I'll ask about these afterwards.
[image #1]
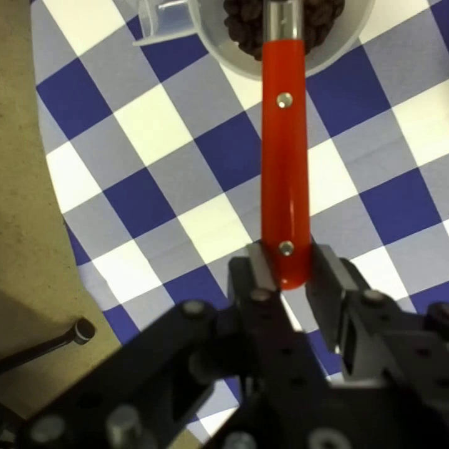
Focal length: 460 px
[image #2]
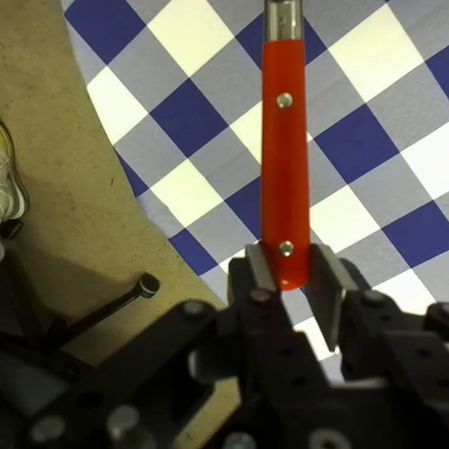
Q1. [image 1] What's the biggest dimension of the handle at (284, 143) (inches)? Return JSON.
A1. {"result_in": 3.5}

